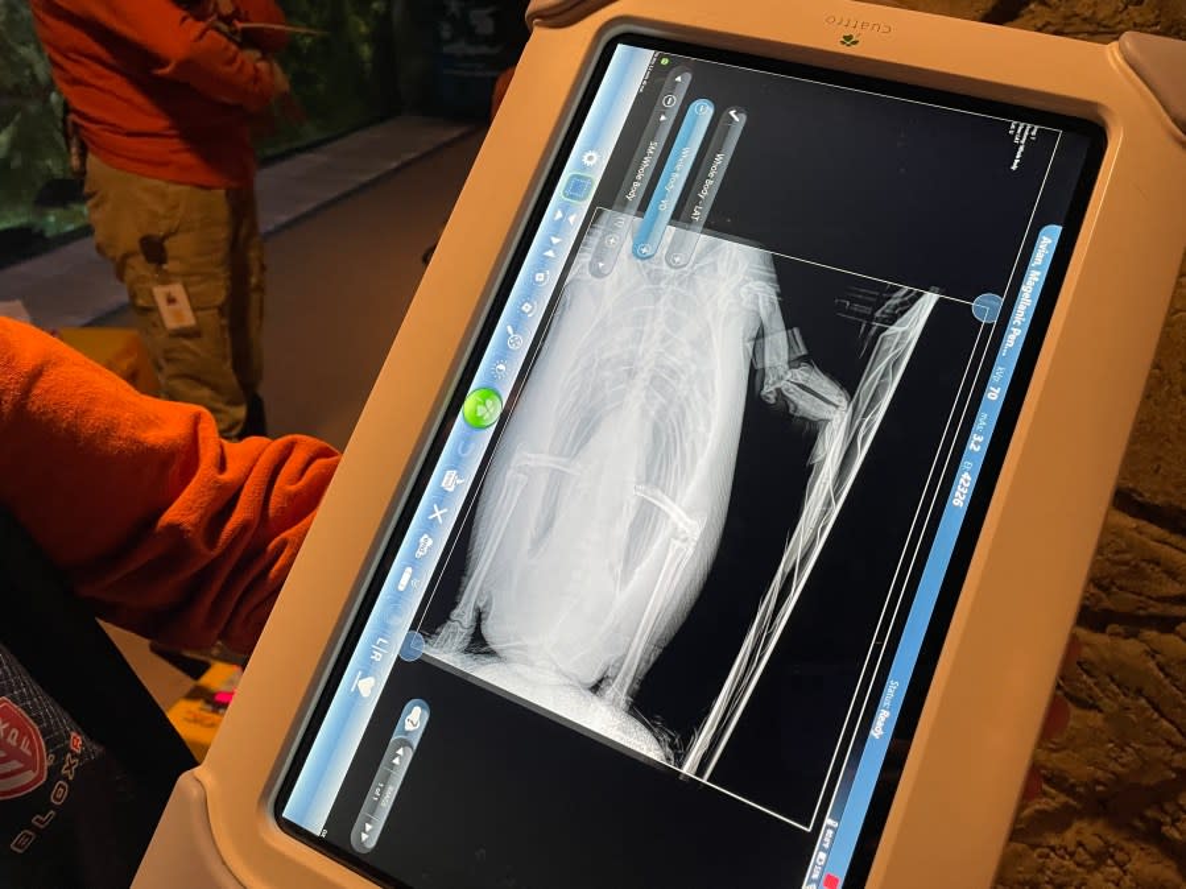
The difference in camera distance, the khaki cargo pants at x=205, y=276 minus the spot at x=986, y=314, is 1797mm.
Measured from the camera, the closer of the spot at x=20, y=239 and the spot at x=625, y=689 is the spot at x=625, y=689.
The direct distance between the spot at x=986, y=314 and the khaki cargo pants at x=205, y=276 works out to 2117mm.
The camera is separated from the spot at x=965, y=724 by 822mm.
The vector from the spot at x=625, y=689 to the spot at x=20, y=239 has a length of 3546mm.
